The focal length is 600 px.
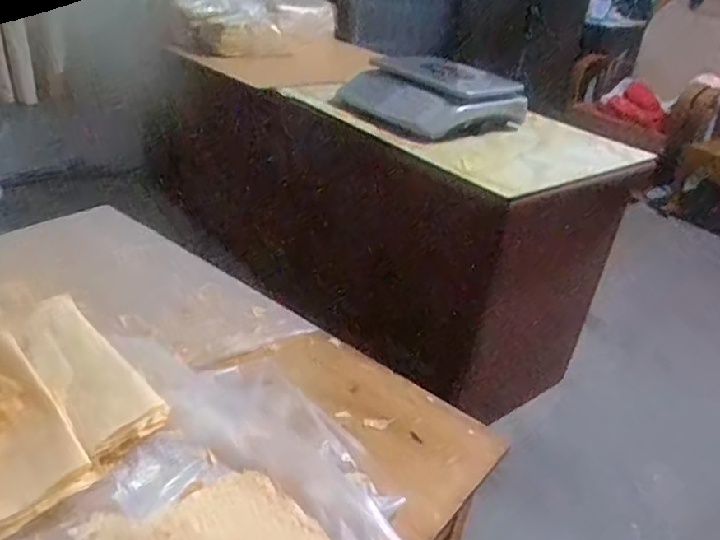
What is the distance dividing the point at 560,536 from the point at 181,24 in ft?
5.597

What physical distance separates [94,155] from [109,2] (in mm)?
550

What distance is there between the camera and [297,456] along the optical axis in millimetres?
772

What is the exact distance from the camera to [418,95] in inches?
60.16

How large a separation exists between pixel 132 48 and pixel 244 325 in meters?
1.491

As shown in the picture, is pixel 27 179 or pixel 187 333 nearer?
pixel 187 333

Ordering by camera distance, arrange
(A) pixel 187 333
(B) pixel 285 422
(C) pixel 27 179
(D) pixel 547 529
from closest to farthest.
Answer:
1. (B) pixel 285 422
2. (A) pixel 187 333
3. (D) pixel 547 529
4. (C) pixel 27 179

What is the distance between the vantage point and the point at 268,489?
0.719 m

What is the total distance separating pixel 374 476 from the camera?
30.73 inches

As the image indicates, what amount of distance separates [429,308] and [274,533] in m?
0.974

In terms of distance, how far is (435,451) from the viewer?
82.7 centimetres

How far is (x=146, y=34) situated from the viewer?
2.032 m

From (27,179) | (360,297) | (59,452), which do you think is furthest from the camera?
(27,179)

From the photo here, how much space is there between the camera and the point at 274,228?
178.5 centimetres

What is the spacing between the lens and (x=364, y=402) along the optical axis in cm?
90.7

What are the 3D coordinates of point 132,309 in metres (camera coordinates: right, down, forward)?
(-0.385, 0.066, 1.017)

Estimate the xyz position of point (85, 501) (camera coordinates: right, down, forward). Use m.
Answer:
(-0.309, 0.260, 0.676)

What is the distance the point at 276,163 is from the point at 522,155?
0.666 meters

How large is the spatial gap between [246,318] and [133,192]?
4.877 feet

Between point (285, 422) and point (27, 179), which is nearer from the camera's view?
point (285, 422)

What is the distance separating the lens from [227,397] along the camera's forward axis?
0.808m

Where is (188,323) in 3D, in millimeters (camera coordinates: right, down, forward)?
(-288, 89, 1007)

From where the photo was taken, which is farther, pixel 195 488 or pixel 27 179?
pixel 27 179
